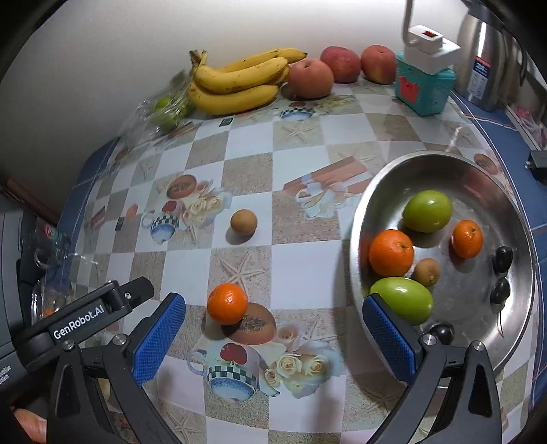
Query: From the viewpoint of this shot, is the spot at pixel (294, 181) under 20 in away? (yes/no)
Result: yes
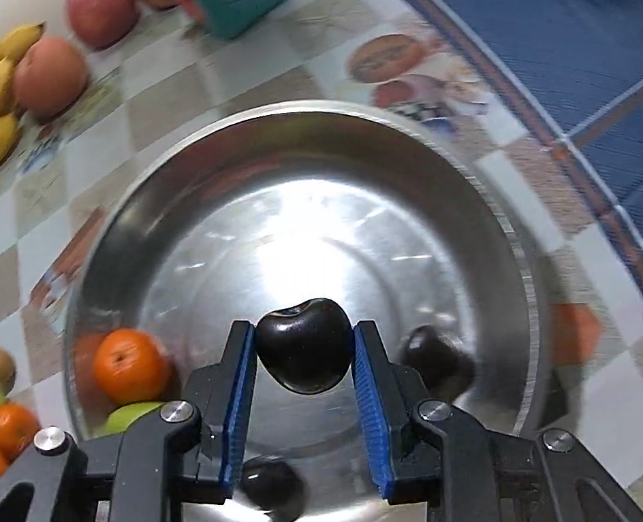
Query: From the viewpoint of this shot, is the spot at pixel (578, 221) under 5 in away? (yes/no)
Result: no
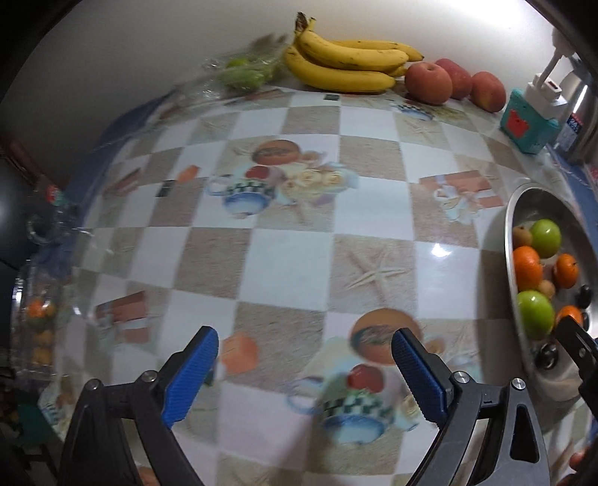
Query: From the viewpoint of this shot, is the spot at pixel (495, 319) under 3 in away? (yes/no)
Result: no
